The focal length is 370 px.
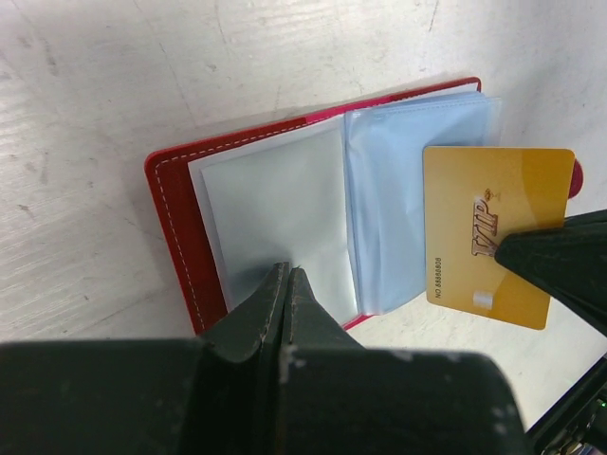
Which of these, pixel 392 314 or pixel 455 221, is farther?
pixel 392 314

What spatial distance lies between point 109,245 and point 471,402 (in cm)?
11.8

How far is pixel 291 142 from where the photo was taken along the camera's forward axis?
0.462 ft

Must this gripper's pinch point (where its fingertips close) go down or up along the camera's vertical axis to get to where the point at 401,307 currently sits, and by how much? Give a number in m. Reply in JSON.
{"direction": "down", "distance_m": 0.024}

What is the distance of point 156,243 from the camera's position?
0.418ft

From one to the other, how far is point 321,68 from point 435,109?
0.056 m

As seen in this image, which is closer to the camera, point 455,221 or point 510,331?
point 455,221

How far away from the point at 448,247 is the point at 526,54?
11.5 cm

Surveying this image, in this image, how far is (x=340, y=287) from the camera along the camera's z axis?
0.175 metres

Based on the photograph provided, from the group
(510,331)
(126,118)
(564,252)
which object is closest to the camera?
(126,118)

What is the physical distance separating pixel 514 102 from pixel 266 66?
14.9 cm

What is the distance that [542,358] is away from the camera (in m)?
0.323

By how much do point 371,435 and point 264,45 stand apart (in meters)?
0.126

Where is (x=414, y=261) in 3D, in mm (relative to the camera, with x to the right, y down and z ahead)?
(56, 14, 183)

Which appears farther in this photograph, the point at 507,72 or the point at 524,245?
the point at 507,72

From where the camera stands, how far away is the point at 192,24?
11.3 centimetres

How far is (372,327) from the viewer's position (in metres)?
0.197

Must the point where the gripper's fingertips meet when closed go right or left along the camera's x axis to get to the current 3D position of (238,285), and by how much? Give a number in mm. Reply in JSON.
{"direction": "left", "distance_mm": 20}

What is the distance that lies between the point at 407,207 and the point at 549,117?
5.00 inches

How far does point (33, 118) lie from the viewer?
0.101 metres

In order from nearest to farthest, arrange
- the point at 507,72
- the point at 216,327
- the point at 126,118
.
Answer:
1. the point at 216,327
2. the point at 126,118
3. the point at 507,72

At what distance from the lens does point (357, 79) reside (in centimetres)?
14.8

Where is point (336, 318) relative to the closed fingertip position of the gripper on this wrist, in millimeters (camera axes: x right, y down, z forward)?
(22, 25, 31)

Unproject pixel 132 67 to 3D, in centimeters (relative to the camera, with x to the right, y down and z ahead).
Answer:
(-5.0, -4.8, 10.9)

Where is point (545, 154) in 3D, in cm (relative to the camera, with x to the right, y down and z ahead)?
(8.9, -2.8, 13.4)

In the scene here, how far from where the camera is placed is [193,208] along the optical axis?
13.0 centimetres

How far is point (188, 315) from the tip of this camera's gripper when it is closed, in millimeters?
41
